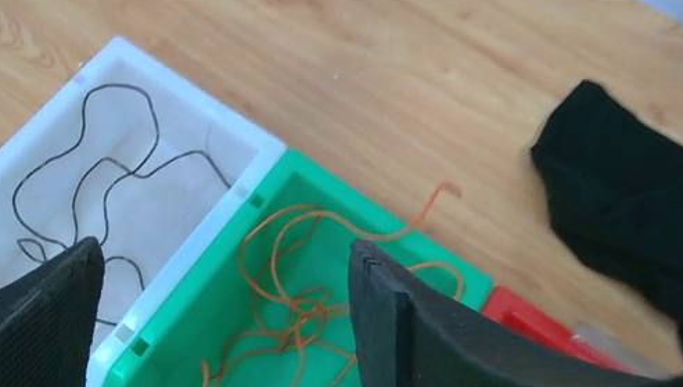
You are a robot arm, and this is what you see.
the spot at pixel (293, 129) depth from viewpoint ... 403 mm.
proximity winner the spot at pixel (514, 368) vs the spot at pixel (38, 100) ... The spot at pixel (514, 368).
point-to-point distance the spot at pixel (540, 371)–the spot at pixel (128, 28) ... 413 mm.
